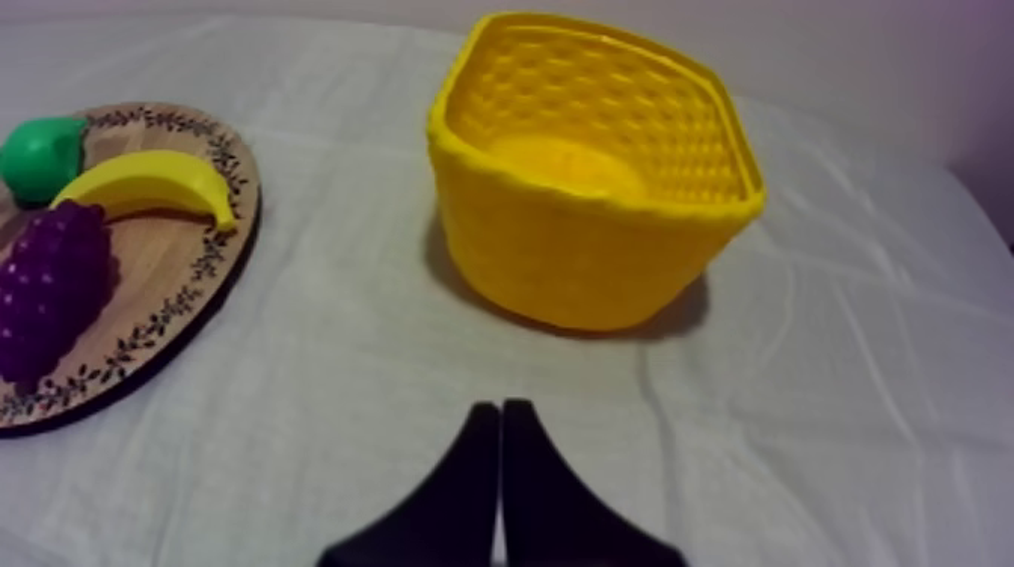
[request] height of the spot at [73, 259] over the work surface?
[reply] ~4.6 centimetres
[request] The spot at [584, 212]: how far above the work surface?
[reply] ~10.0 centimetres
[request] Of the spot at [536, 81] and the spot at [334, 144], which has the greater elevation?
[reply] the spot at [536, 81]
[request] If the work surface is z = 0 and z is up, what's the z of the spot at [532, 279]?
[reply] ~4.3 centimetres
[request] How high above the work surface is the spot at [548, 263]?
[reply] ~6.0 centimetres
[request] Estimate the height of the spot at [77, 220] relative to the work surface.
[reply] ~5.4 centimetres
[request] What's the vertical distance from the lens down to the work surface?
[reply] ~25.8 centimetres
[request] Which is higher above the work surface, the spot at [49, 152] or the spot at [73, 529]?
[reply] the spot at [49, 152]
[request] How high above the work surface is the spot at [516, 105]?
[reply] ~3.3 centimetres
